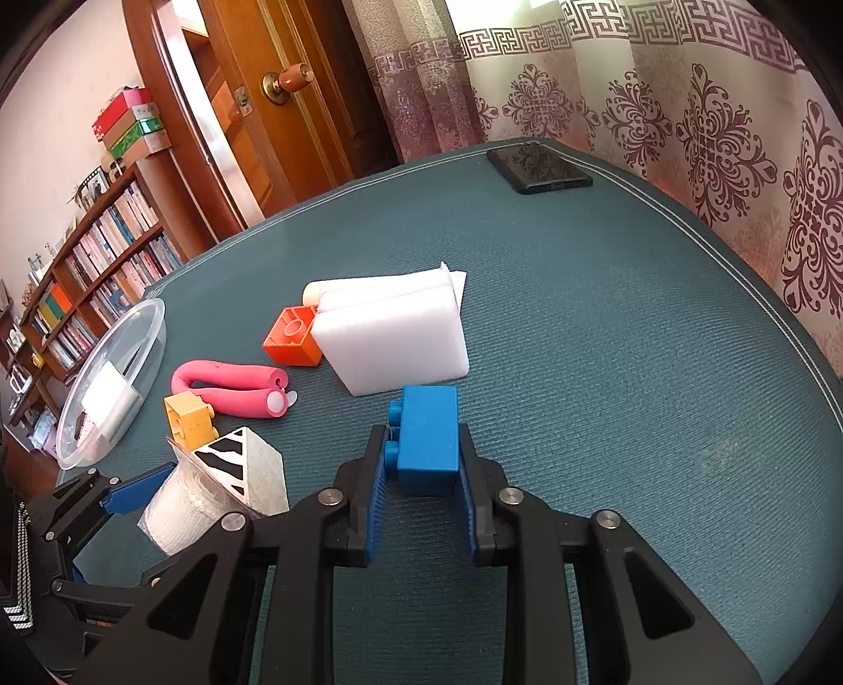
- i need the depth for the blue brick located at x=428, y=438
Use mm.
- about 99 millimetres
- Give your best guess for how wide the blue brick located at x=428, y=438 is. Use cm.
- about 1.9 centimetres
